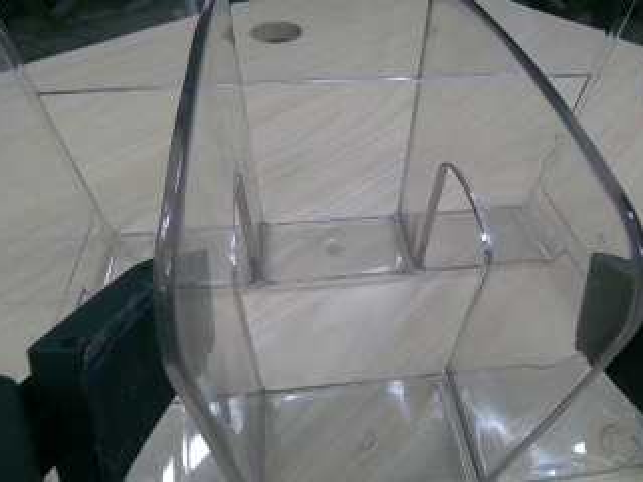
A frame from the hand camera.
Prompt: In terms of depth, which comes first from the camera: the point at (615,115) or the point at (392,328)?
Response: point at (392,328)

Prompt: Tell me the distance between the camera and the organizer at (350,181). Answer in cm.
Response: 27.3

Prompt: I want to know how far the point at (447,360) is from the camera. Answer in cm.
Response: 19.1

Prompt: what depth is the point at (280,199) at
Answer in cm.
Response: 26.4

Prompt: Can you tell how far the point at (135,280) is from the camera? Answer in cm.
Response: 7.7

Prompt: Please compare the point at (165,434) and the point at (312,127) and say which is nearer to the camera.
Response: point at (165,434)

